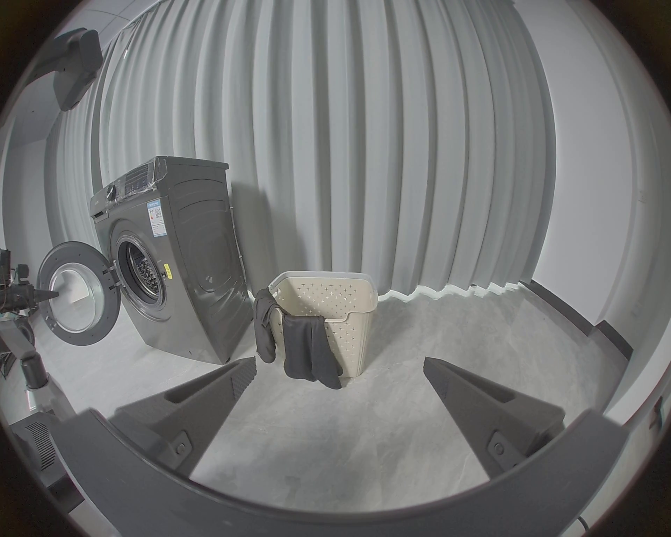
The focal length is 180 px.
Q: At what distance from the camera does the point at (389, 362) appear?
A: Close to 28.4 inches.
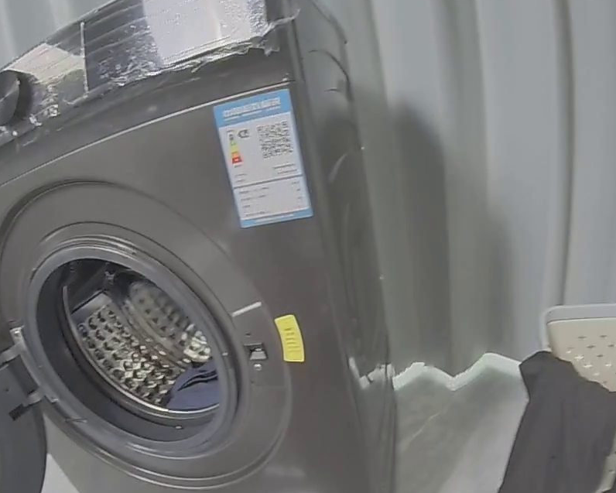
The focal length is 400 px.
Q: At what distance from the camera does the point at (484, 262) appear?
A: Close to 37.6 inches.
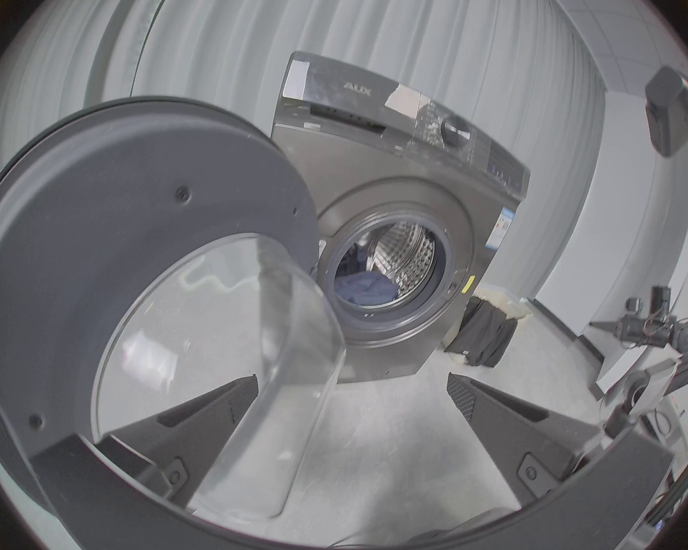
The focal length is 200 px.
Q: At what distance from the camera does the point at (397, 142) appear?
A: Close to 11.5 inches.
